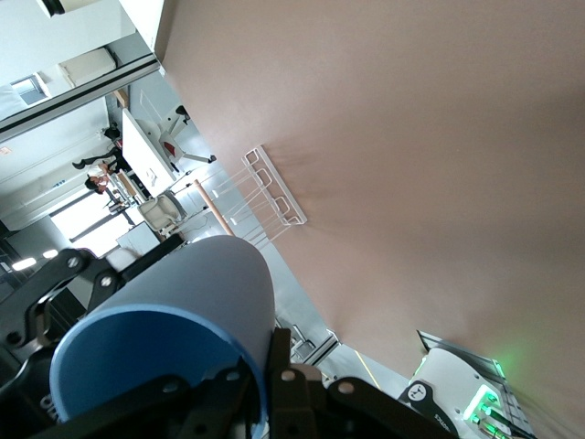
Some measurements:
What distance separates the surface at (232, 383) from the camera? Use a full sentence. The camera is separated from the surface at (232, 383) by 0.113 meters.
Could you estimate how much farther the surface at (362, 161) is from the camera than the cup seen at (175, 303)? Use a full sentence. From the camera, the surface at (362, 161) is more distant than the cup seen at (175, 303) by 0.506 meters.
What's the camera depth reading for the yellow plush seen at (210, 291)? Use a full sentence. I can't see the yellow plush here.
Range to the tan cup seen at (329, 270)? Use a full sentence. There isn't a tan cup in this view.
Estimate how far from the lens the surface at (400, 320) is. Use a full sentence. The depth of the surface at (400, 320) is 0.882 meters.
